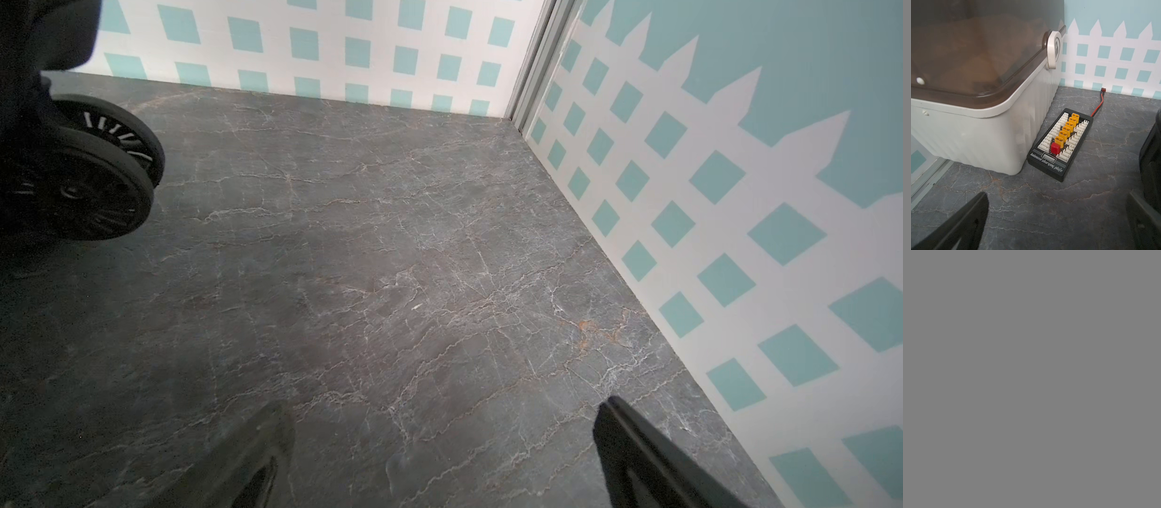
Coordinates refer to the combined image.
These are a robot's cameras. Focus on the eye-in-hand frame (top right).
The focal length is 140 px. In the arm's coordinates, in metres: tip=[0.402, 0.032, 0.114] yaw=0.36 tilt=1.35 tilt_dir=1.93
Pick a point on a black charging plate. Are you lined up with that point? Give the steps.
Black charging plate: at (1059, 144)
Going straight down, the gripper lands at: (1052, 242)
Gap right in the image ≈ 0.011 m
Gap up in the image ≈ 0.117 m
Image right, in the arm's axes = (cos(yaw), sin(yaw)) = (cos(0.36), sin(0.36)) = (0.936, 0.352)
Image up, in the arm's axes = (-sin(yaw), cos(yaw)) = (-0.352, 0.936)
Move = gap right × image right + gap up × image up = 0.011 × (0.936, 0.352) + 0.117 × (-0.352, 0.936) = (-0.031, 0.113) m
New position = tip + move = (0.402, 0.032) + (-0.031, 0.113) = (0.371, 0.145) m
Length of the move = √((-0.031)² + 0.113²) = 0.117 m
Lined up (within 0.02 m)? 0.117 ≥ 0.02, so no
